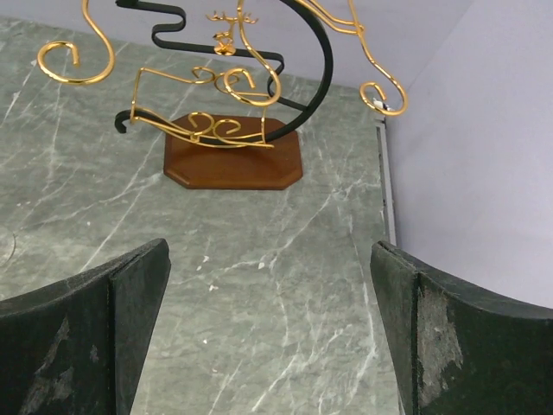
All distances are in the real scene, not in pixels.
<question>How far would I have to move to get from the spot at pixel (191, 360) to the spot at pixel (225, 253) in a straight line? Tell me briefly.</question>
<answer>About 5.6 inches apart.</answer>
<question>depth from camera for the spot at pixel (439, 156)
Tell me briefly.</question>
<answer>Somewhere near 20.4 inches.</answer>
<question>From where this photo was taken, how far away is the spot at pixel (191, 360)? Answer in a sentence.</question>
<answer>It's about 16.2 inches away.</answer>
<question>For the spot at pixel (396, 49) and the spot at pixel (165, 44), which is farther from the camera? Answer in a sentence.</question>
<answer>The spot at pixel (396, 49) is further.</answer>
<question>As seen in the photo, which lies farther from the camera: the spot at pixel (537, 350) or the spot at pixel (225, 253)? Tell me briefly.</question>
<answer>the spot at pixel (225, 253)</answer>
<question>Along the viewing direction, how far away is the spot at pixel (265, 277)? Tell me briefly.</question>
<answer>18.7 inches from the camera.</answer>
